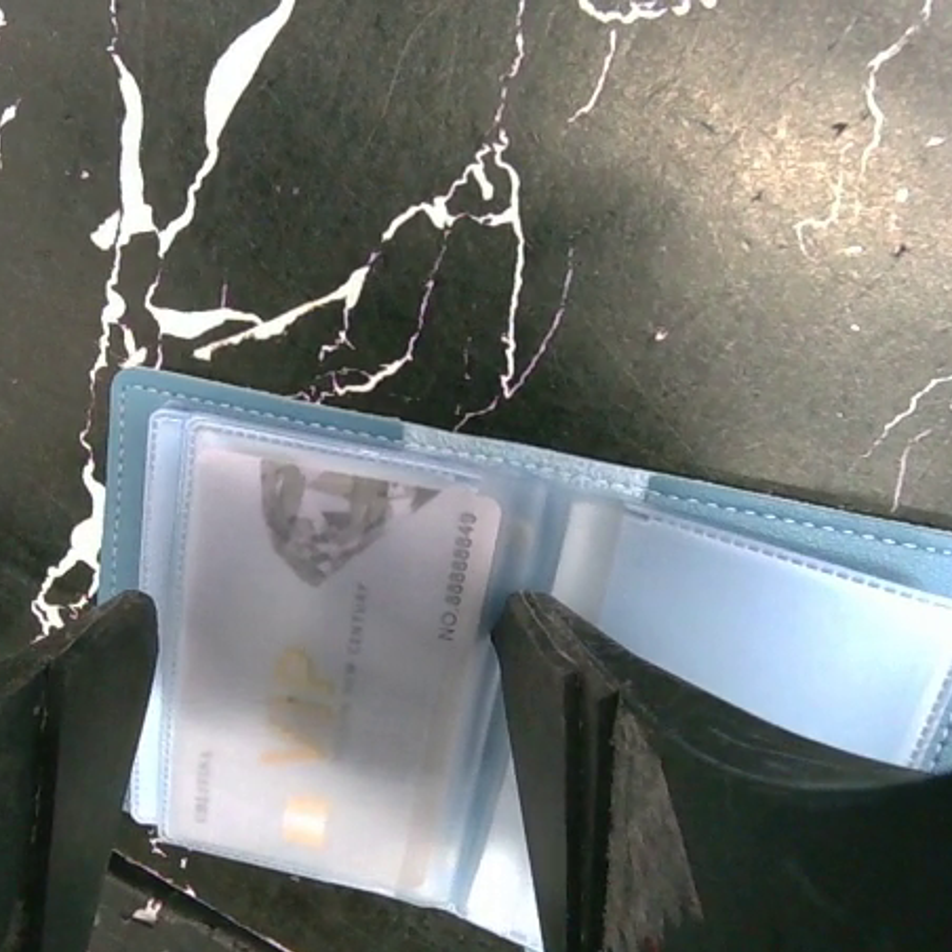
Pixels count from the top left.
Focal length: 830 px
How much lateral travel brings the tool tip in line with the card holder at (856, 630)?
Right 87 mm.
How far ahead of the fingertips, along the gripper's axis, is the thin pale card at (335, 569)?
6 mm.
